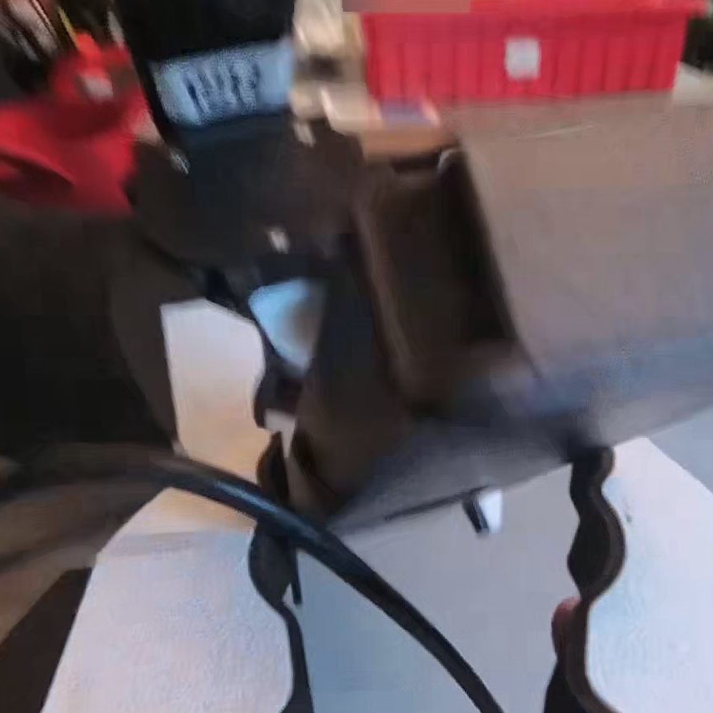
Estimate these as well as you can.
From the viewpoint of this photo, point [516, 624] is 25.9 centimetres away.
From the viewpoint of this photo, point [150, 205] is 21.9 centimetres away.
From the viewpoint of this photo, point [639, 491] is 9.9 centimetres away.
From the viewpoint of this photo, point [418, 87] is 89.8 centimetres away.
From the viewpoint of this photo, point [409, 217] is 6.4 centimetres away.
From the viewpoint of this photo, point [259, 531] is 9.9 centimetres away.
